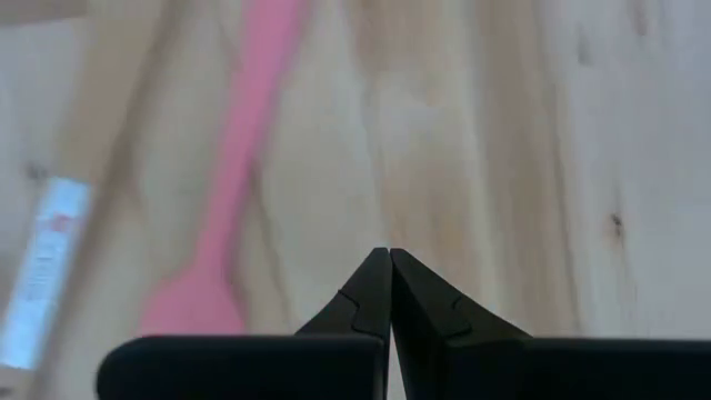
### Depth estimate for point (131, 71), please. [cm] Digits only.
13.0

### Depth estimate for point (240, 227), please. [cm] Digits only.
14.0

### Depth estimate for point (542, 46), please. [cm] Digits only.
14.5

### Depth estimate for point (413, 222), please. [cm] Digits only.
14.8

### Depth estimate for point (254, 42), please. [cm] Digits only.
13.3

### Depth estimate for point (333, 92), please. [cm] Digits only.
13.9

